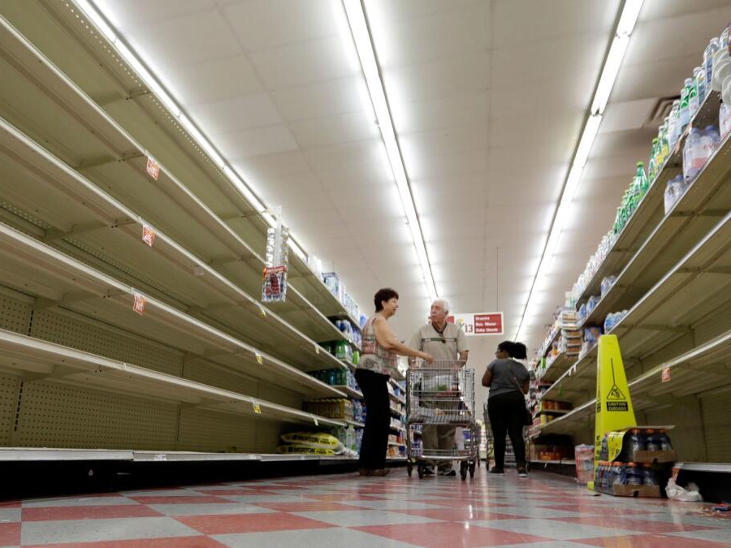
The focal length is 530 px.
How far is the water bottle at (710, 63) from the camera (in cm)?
256.8
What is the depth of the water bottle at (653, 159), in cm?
347.7
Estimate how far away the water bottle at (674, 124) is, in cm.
310.0
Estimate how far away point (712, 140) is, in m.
2.713
